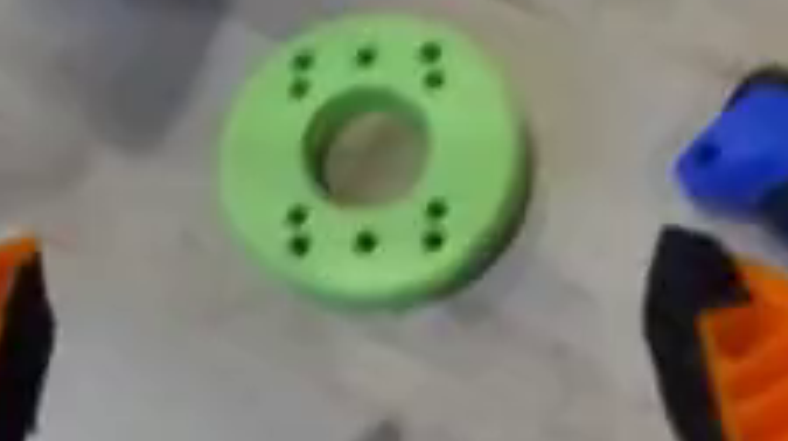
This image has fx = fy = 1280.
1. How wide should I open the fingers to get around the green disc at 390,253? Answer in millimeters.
88 mm
